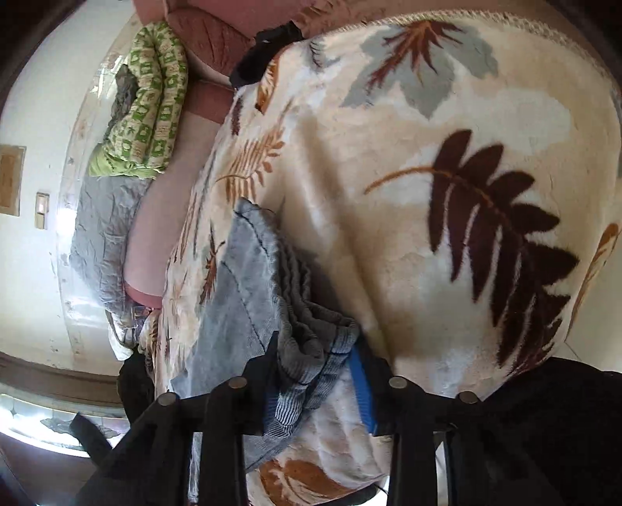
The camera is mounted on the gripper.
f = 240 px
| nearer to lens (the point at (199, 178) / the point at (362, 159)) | the point at (362, 159) |
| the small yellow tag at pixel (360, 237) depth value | not in the image |
